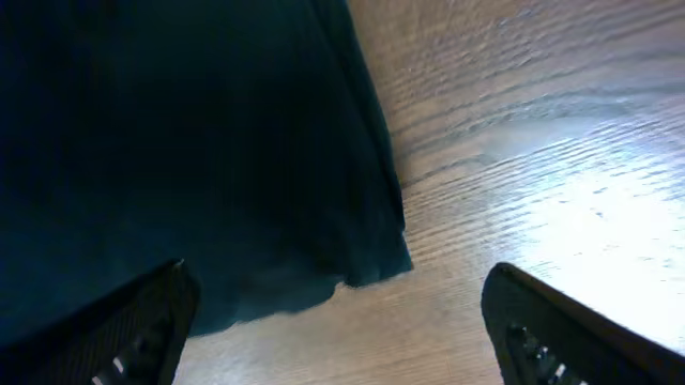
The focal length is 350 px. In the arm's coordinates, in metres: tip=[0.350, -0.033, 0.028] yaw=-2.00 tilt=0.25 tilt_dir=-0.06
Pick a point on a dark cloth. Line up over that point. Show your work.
Dark cloth: pixel (196, 139)
Where the gripper would land: (349, 259)
Offset right in the image ≈ -0.057 m
Offset up in the image ≈ 0.046 m
Image right, in the arm's axes = (cos(yaw), sin(yaw)) = (cos(-2.00), sin(-2.00)) = (-0.416, -0.909)
Image up, in the arm's axes = (-sin(yaw), cos(yaw)) = (0.909, -0.416)
Move = offset right × image right + offset up × image up = -0.057 × (-0.416, -0.909) + 0.046 × (0.909, -0.416) = (0.066, 0.033) m
Goal = tip + move = (0.350, -0.033) + (0.066, 0.033) = (0.416, 0.000) m
Distance to move = √(0.066² + 0.033²) = 0.074 m
Lined up to begin with (within 0.02 m)? 0.074 ≥ 0.02, so no
